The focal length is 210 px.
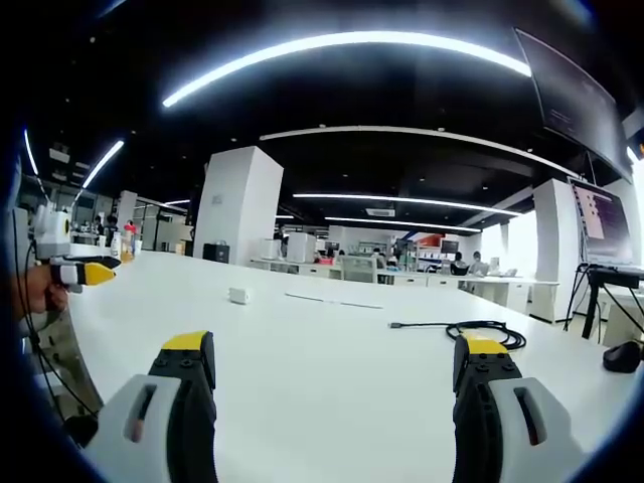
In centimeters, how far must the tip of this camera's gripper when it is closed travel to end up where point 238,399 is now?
11.8

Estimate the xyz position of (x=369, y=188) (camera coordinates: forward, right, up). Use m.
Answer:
(4.743, 0.836, 1.295)

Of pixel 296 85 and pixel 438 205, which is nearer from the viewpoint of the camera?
pixel 296 85

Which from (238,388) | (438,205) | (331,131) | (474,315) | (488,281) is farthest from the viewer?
(438,205)

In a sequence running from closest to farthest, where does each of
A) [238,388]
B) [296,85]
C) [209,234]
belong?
[238,388] → [296,85] → [209,234]

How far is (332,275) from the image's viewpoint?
101.98 inches

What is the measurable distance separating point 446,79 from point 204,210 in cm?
394.7

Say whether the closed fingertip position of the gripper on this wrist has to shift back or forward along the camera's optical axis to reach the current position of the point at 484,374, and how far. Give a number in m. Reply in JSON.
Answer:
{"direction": "back", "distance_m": 0.070}

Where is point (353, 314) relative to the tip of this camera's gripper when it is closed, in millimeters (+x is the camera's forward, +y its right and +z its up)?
(343, 35, -105)

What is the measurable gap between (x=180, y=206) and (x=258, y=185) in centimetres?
391.3

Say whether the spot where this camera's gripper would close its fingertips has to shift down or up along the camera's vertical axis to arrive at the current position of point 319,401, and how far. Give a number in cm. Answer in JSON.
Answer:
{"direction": "down", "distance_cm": 8.1}

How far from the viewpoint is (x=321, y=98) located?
7.280 feet

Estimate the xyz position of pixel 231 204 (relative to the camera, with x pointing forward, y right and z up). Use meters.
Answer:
(2.965, -1.564, 0.615)

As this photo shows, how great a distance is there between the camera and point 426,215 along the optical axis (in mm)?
5459

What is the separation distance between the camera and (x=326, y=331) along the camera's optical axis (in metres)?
0.345

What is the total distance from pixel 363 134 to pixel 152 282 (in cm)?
317.1

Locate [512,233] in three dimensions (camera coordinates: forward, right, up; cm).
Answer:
(450.4, 516.2, 31.1)

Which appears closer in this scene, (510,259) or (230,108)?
(230,108)

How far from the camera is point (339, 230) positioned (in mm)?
5924

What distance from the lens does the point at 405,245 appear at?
5573 mm

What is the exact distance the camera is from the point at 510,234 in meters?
4.614

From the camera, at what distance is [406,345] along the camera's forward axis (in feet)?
0.946

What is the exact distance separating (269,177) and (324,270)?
6.593 ft

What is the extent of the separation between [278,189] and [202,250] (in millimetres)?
1764

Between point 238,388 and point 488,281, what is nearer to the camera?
point 238,388

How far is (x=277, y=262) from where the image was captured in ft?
8.979

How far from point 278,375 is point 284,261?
266.7 cm
